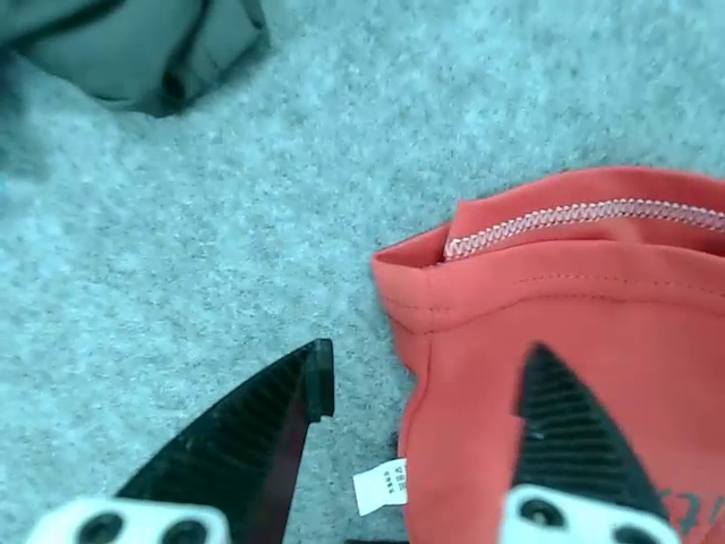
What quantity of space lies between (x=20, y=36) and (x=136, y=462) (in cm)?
13.1

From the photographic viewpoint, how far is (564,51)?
0.136 meters

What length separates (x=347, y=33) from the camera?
131 mm

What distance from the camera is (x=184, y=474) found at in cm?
8.4

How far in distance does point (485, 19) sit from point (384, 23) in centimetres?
2.6

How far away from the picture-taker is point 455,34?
0.435 feet

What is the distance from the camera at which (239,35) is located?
0.119 m

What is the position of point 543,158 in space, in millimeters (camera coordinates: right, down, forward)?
(54, -31, 146)

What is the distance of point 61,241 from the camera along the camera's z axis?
144mm

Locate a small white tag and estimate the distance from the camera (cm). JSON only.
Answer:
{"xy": [380, 487], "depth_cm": 18.0}

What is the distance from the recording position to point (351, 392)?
0.168m

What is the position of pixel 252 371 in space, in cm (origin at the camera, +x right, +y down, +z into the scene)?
(-3.1, 3.3, 16.3)

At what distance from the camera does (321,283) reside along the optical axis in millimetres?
154

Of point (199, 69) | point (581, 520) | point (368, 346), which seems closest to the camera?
point (581, 520)

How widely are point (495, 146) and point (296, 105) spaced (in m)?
0.056

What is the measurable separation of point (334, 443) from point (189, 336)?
61 millimetres

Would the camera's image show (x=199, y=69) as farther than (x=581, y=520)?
Yes
